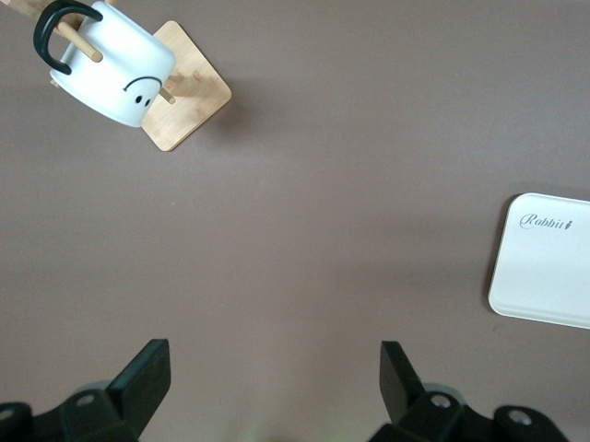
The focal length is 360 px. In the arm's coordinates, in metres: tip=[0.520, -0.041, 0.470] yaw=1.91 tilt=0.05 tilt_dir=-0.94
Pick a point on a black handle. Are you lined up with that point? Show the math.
Black handle: pixel (41, 34)
Going straight down, the gripper lands at: (305, 232)
Gap right in the picture ≈ -0.212 m
Gap up in the picture ≈ 0.213 m
Picture right, in the arm's axes = (cos(yaw), sin(yaw)) = (cos(1.91), sin(1.91)) = (-0.333, 0.943)
Picture up, in the arm's axes = (-sin(yaw), cos(yaw)) = (-0.943, -0.333)
Move = gap right * picture right + gap up * picture up = -0.212 * (-0.333, 0.943) + 0.213 * (-0.943, -0.333) = (-0.130, -0.271) m
New position = tip + move = (0.520, -0.041) + (-0.130, -0.271) = (0.390, -0.312) m
Length of the move = sqrt((-0.130)^2 + (-0.271)^2) = 0.301 m
Lined up (within 0.02 m)? 0.301 >= 0.02, so no
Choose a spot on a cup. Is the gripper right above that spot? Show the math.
Cup: pixel (120, 87)
Going straight down, the gripper lands at: (305, 232)
Gap right in the picture ≈ -0.170 m
Gap up in the picture ≈ 0.180 m
Picture right, in the arm's axes = (cos(yaw), sin(yaw)) = (cos(1.91), sin(1.91)) = (-0.333, 0.943)
Picture up, in the arm's axes = (-sin(yaw), cos(yaw)) = (-0.943, -0.333)
Move = gap right * picture right + gap up * picture up = -0.170 * (-0.333, 0.943) + 0.180 * (-0.943, -0.333) = (-0.113, -0.220) m
New position = tip + move = (0.520, -0.041) + (-0.113, -0.220) = (0.407, -0.261) m
Length of the move = sqrt((-0.113)^2 + (-0.220)^2) = 0.247 m
Lined up (within 0.02 m)? 0.247 >= 0.02, so no
